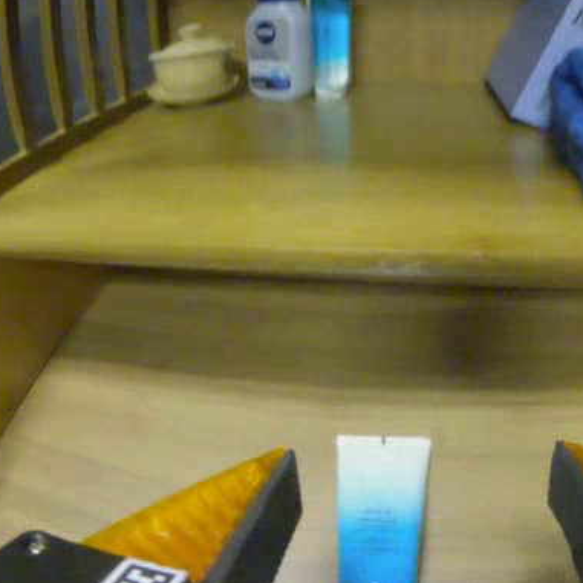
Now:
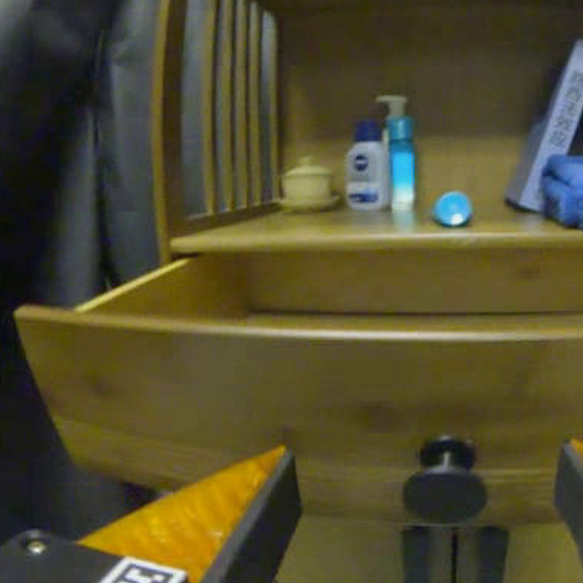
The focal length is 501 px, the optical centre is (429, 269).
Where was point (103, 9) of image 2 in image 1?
out of view
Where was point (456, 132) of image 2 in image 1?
out of view
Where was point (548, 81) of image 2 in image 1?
out of view
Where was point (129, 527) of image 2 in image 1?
on the gripper
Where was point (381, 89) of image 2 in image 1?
out of view
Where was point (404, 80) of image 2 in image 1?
out of view
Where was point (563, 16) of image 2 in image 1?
out of view
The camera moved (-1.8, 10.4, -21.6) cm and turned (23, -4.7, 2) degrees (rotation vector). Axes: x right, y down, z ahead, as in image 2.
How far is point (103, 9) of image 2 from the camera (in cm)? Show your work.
Same point in image 1: out of view, so can't triangulate
Depth ≈ 63.1 cm
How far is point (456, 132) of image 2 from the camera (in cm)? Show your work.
Same point in image 1: out of view, so can't triangulate
Depth ≈ 72.1 cm
